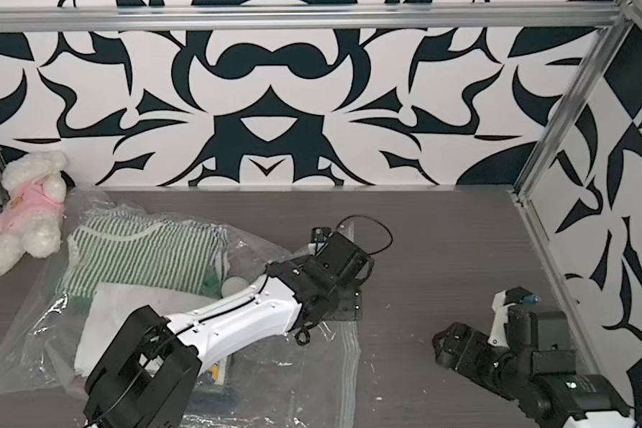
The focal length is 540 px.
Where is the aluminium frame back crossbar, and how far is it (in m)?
(53, 16), 0.956 m
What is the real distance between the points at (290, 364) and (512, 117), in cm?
69.1
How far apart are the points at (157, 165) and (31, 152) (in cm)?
26.9
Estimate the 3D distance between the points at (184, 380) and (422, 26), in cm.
80.3
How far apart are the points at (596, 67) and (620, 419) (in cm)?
74.6
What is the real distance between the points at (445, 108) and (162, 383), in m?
0.87
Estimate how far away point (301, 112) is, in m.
1.12
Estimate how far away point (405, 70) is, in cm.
105.1
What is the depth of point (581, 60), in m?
1.03
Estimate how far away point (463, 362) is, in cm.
74.0
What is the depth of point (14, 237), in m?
1.03
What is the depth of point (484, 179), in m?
1.25
